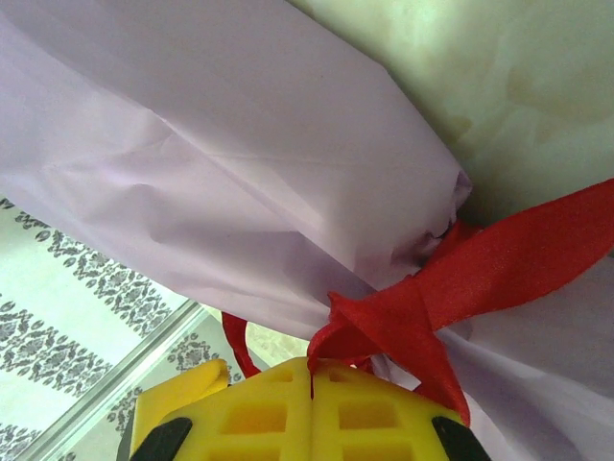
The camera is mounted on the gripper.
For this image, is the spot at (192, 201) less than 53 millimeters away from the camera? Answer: No.
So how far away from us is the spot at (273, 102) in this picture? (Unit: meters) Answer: It's roughly 0.093 meters from the lens.
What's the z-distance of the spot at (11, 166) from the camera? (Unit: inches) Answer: Maybe 4.4 inches.
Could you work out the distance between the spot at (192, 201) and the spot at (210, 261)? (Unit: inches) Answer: Somewhere around 0.7 inches.
